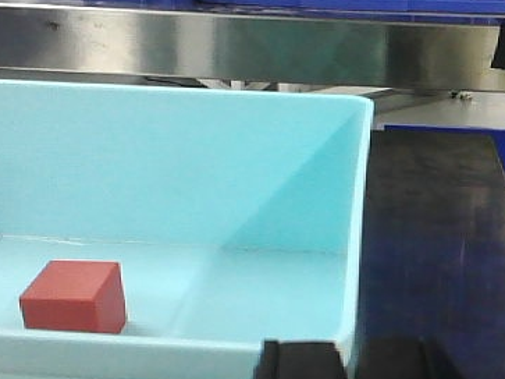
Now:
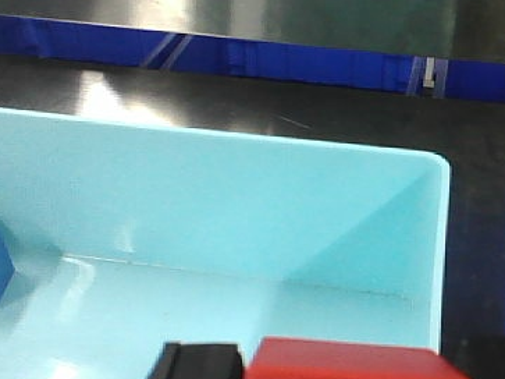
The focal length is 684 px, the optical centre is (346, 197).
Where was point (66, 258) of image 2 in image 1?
[2, 236]
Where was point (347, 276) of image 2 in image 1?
[283, 237]
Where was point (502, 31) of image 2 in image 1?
[421, 57]
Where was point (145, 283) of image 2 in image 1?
[81, 253]
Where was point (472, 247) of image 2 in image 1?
[404, 222]
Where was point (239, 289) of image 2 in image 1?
[177, 254]
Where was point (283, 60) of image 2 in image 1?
hidden
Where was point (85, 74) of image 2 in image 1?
hidden
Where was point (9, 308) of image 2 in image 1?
out of view
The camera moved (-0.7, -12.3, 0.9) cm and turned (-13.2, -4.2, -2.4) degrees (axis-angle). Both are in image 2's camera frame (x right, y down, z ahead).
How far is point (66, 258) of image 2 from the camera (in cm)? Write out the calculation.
In image 1: (2, 236)
Lens distortion: small
Corrected for the turn = (2, 236) rotated by (13.2, 4.2, 2.4) degrees = (60, 65)
Disparity in y = 65 - 258 = -193 px
Pixels from centre = 65 - 197 = -132 px
Depth = (focal length × move down - pixels from centre × move ahead) / disparity = (684 × (-12.3) - (-132) × 0.9) / (-193) = (-8413.2 - (-118.8)) / (-193) = -8294.4 / (-193) = 43.0 cm
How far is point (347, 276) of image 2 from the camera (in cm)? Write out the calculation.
In image 1: (283, 237)
Lens distortion: small
Corrected for the turn = (283, 237) rotated by (13.2, 4.2, 2.4) degrees = (335, 77)
Disparity in y = 77 - 276 = -199 px
Pixels from centre = 77 - 197 = -120 px
Depth = (focal length × move down - pixels from centre × move ahead) / disparity = (684 × (-12.3) - (-120) × 0.9) / (-199) = (-8413.2 - (-108)) / (-199) = -8305.2 / (-199) = 41.7 cm
